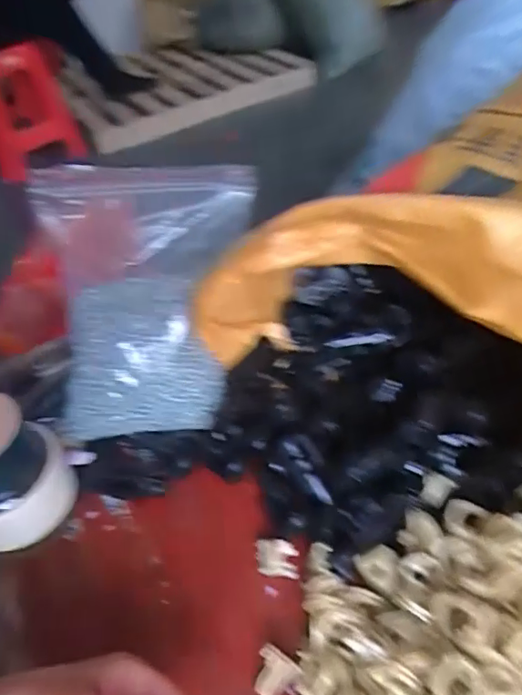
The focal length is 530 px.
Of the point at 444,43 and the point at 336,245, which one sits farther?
the point at 444,43

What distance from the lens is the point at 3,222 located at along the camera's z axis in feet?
4.903

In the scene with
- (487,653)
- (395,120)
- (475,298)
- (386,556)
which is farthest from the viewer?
(395,120)

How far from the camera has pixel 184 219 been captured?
435 millimetres

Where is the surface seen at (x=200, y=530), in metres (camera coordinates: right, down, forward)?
(-0.043, 0.132, 0.383)

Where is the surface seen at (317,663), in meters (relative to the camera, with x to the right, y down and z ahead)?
(0.033, 0.183, 0.310)

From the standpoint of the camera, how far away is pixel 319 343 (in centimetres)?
45.5

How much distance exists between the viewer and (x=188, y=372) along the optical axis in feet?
1.322

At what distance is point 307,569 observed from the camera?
34.5 centimetres

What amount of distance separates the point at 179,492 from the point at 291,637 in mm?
129

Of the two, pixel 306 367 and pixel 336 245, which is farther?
pixel 306 367

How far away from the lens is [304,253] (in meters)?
0.331

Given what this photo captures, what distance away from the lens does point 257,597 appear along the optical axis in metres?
0.347

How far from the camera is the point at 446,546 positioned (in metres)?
0.312

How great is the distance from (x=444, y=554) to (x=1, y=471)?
0.913 ft

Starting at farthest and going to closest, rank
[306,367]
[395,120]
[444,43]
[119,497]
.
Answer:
[395,120] > [444,43] > [306,367] > [119,497]

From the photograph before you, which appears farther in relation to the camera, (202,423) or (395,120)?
(395,120)

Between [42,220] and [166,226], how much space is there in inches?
3.78

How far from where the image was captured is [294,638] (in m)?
0.328

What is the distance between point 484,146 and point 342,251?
0.761 ft

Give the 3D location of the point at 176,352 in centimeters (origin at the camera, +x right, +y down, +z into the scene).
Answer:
(-6.3, 0.4, 39.4)

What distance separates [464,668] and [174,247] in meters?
0.337

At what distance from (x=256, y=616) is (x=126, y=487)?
0.134 m
